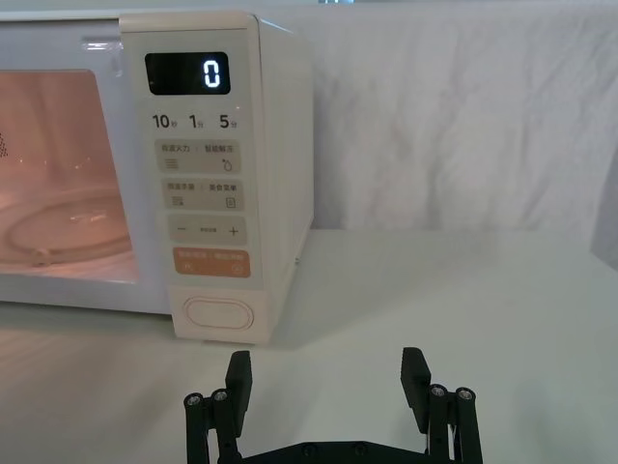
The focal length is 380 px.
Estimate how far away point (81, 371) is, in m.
0.30
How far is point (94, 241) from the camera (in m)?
0.40
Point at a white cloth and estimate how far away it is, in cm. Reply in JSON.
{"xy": [453, 127], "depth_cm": 56.3}
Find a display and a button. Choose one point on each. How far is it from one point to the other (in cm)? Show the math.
Display: pixel (188, 73), depth ≈ 22.9 cm
Button: pixel (219, 313), depth ≈ 30.1 cm
Offset in the image plane ≈ 16.0 cm
Depth offset = 30.1 − 22.9 = 7.2 cm
Total distance = √(offset in the image plane² + depth offset²) = √(16.0² + 7.2²) = 17.5 cm
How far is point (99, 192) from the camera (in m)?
0.54
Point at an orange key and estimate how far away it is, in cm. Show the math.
Position in the image: (211, 262)
Edges: (174, 260), (249, 264)
Size in pixels = √((249 − 174)² + (264 − 260)²) = 75 px
Actual size ≈ 5.8 cm
Depth = focal length × actual size / size in pixels = 380 × 5.8 / 75 = 29.4 cm
